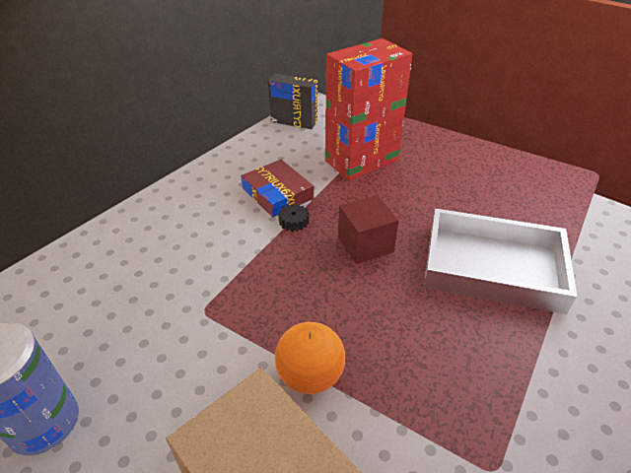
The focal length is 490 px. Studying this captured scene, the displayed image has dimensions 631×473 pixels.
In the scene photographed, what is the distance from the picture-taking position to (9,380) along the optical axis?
1.267 ft

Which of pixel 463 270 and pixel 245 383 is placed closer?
pixel 245 383

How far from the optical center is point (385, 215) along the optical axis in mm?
622

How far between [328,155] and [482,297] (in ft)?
1.105

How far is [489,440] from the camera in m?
0.467

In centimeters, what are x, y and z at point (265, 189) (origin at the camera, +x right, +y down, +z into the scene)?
(-7.2, -6.8, 71.1)

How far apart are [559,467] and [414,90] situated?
895 millimetres

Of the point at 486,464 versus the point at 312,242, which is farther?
the point at 312,242

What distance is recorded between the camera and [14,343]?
0.404 m

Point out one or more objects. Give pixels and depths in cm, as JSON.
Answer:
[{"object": "block", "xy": [367, 229], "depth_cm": 60.3}, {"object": "box", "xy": [277, 186], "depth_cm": 71.7}]

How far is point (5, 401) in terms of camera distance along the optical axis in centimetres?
39.5

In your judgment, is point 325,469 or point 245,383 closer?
point 325,469

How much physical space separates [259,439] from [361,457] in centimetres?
12.1

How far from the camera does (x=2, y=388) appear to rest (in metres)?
0.386

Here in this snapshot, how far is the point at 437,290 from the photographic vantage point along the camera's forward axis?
604 mm

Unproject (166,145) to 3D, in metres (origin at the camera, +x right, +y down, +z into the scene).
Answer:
(-0.661, -0.404, 2.178)

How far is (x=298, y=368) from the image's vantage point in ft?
1.520

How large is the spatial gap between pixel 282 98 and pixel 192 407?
55.7 cm
